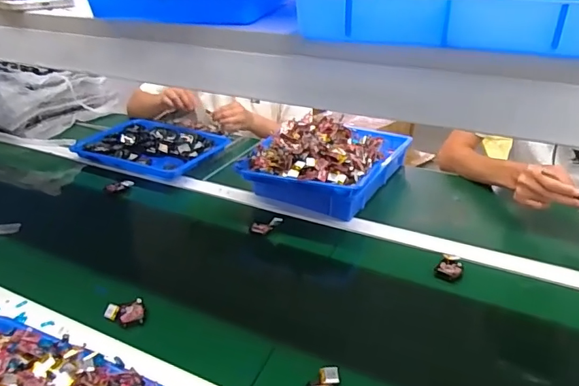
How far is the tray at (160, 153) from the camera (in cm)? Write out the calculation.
Edge pixels: (71, 150), (230, 140)
True size ≈ 40.3 cm
Size in the image = √((230 - 71)² + (150 - 140)²) = 159 px
Focal length ≈ 470 px
Distance from the camera = focal length × true size / size in the image = 470 × 40.3 / 159 = 119.1 cm
